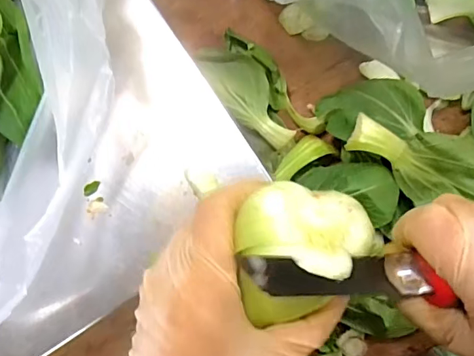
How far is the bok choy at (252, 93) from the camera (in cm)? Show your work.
Opposite edges: (218, 50), (284, 148)
Physical span: about 11.7 cm
Span in the image = sqrt((284 - 218)^2 + (148 - 50)^2) = 118 px
Focal length: about 480 px
Depth = focal length * physical span / span in the image = 480 * 11.7 / 118 = 47.6 cm
